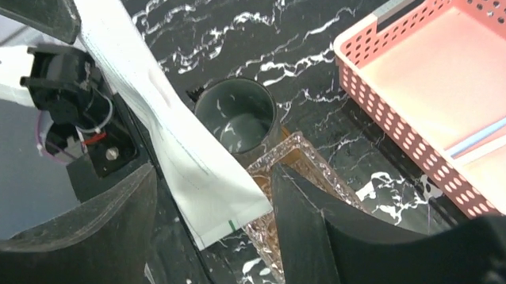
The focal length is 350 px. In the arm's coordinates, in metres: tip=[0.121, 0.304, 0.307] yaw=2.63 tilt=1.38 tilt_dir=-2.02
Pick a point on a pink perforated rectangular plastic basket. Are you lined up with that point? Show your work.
Pink perforated rectangular plastic basket: at (443, 71)
Going straight down, the gripper lands at: (210, 178)
Error right in the image ≈ 0.226 m
Error up in the image ≈ 0.207 m
Image right, in the arm's axes = (cos(yaw), sin(yaw)) = (cos(2.63), sin(2.63)) = (-0.872, 0.490)
Image up, in the arm's axes = (-sin(yaw), cos(yaw)) = (-0.490, -0.872)
Move = error right · image right + error up · image up = 0.226 · (-0.872, 0.490) + 0.207 · (-0.490, -0.872) = (-0.299, -0.070) m
Target = tip + move = (0.121, 0.304) + (-0.299, -0.070) = (-0.178, 0.234) m
Length of the move = √((-0.299)² + (-0.070)²) = 0.307 m
Lined up (within 0.02 m)? 0.307 ≥ 0.02, so no
